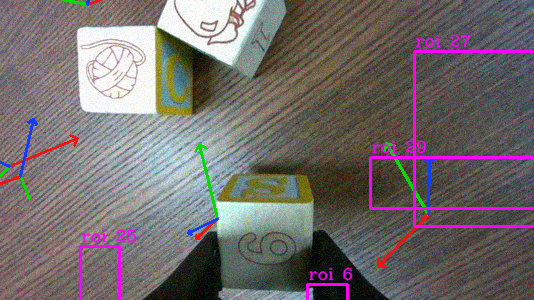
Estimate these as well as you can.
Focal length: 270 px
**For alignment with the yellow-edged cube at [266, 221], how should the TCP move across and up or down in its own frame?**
0.1 centimeters to the right / 1.6 centimeters up

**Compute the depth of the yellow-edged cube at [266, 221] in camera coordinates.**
approx. 8.3 centimeters

